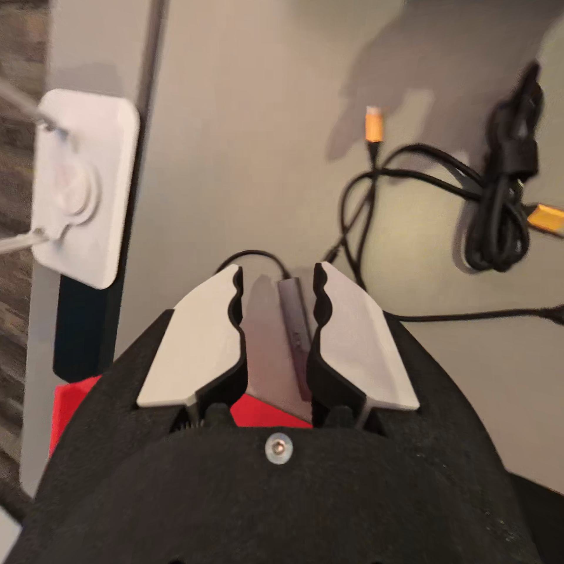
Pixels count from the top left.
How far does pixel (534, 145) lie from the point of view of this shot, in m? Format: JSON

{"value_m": 0.146}

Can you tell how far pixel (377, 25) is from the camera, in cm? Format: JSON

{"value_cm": 18.8}

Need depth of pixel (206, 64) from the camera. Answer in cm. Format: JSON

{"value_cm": 23.5}

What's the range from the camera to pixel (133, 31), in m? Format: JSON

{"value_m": 0.257}

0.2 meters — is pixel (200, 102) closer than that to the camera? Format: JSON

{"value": false}

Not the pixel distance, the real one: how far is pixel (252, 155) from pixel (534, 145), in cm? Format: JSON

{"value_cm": 20.6}

